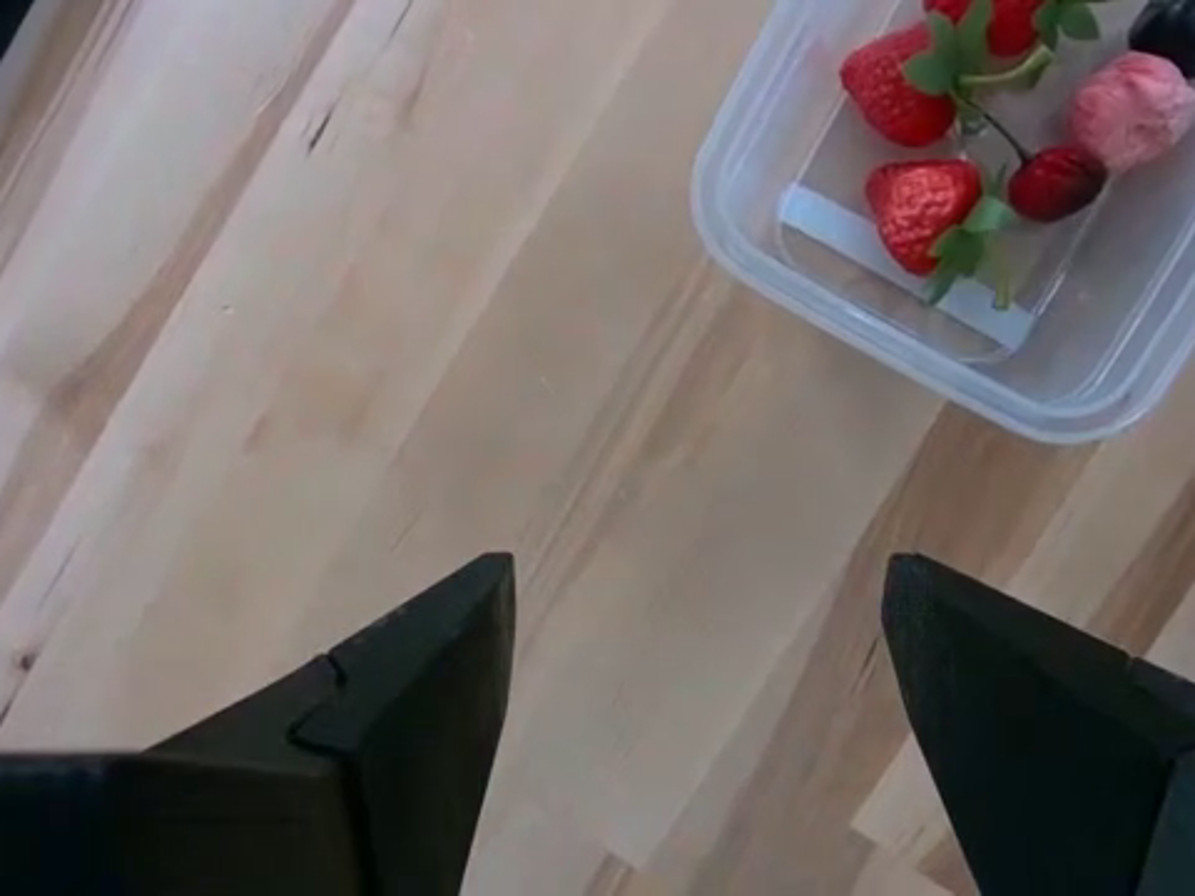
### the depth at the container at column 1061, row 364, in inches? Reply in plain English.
The container at column 1061, row 364 lies at roughly 9.3 in from the camera.

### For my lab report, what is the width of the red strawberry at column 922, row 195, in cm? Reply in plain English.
Edge to edge, the red strawberry at column 922, row 195 spans 2.4 cm.

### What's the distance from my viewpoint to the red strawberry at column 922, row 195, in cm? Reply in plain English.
From where the picture was taken, the red strawberry at column 922, row 195 is about 21.4 cm away.

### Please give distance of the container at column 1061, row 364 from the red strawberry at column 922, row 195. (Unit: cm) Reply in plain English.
In the real scene, the container at column 1061, row 364 and the red strawberry at column 922, row 195 are separated by 6.8 cm, point to point.

